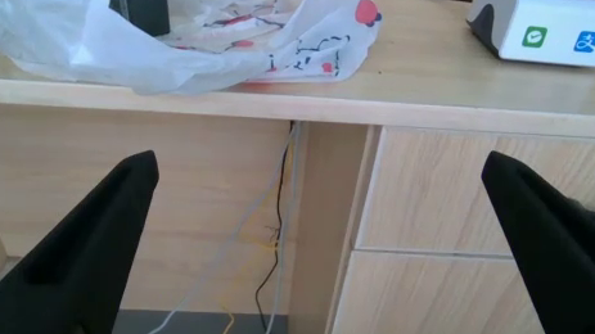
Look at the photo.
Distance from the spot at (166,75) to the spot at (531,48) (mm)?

I'd say 309 mm.

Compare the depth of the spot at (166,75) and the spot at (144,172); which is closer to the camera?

The spot at (144,172), by the look of it.

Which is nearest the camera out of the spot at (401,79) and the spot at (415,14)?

It looks like the spot at (401,79) is nearer.

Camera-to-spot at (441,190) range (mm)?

355 mm from the camera.

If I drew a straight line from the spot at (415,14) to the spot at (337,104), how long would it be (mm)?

Approximately 216 mm.

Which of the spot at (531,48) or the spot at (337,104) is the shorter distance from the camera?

The spot at (337,104), I think.

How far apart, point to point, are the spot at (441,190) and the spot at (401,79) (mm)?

Roughly 102 mm in a straight line.

